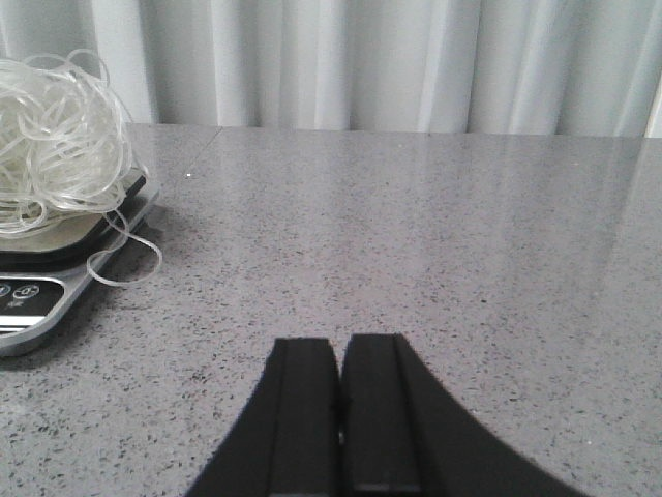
Point (505, 452) and point (610, 57): which one is nearer to the camera? point (505, 452)
Point (118, 383) and point (14, 75): which one is nearer to the camera? point (118, 383)
Point (90, 35) and point (578, 211): which one is nearer to the camera? point (578, 211)
Calculate the distance from point (14, 75) to point (505, 452). Give it in m. 0.337
